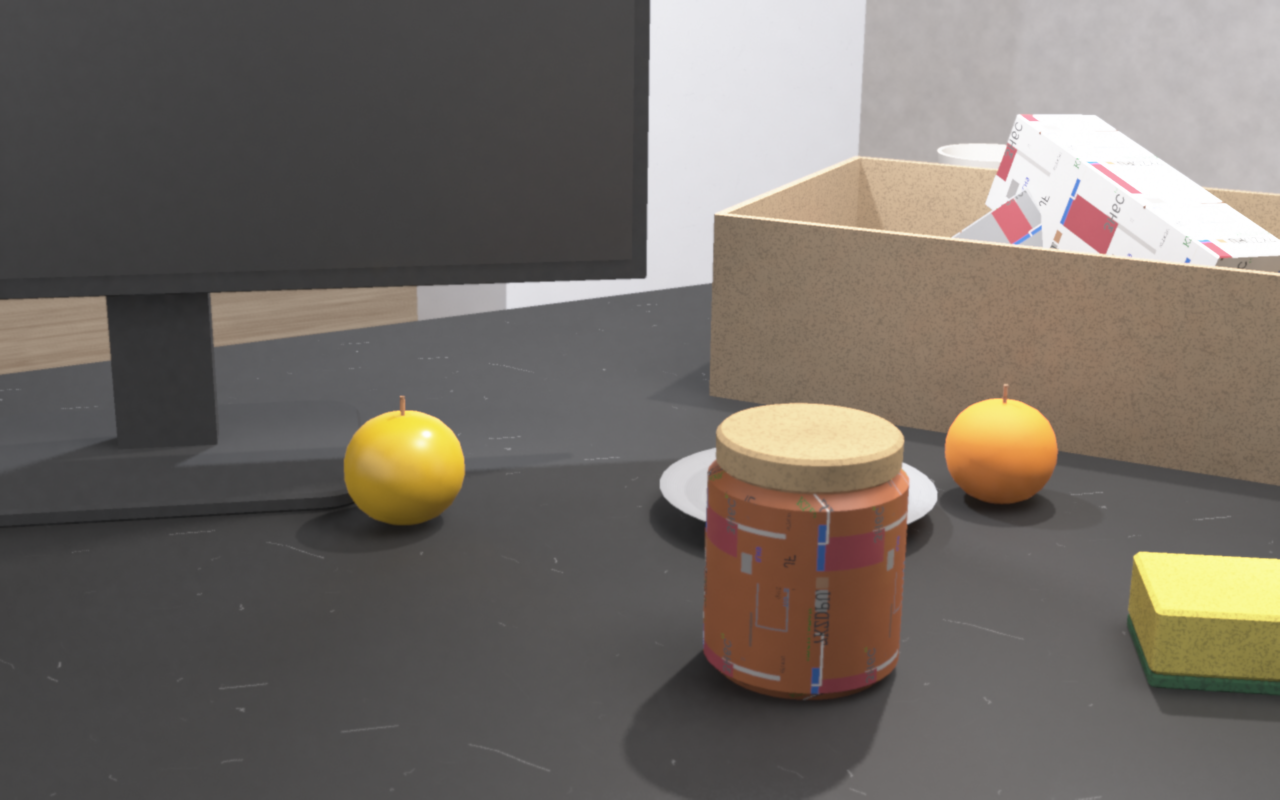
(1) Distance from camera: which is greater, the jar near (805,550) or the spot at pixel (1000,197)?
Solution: the spot at pixel (1000,197)
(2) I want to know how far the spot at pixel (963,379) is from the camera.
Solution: around 104.4 cm
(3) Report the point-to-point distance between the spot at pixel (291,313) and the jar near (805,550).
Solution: around 366.8 cm
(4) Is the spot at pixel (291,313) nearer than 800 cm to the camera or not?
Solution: yes
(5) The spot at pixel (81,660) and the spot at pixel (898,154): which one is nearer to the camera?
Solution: the spot at pixel (81,660)
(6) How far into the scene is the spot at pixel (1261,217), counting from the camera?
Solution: around 118.5 cm
